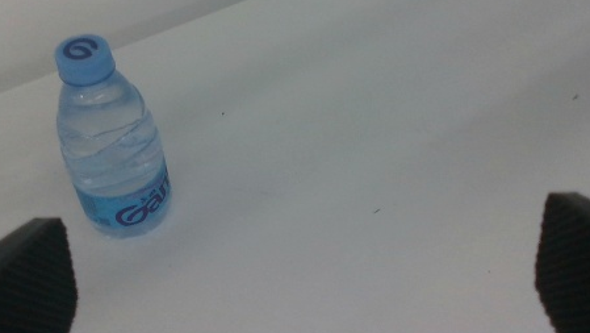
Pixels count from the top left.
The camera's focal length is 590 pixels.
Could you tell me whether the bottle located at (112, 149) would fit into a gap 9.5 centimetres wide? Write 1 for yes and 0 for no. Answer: 1
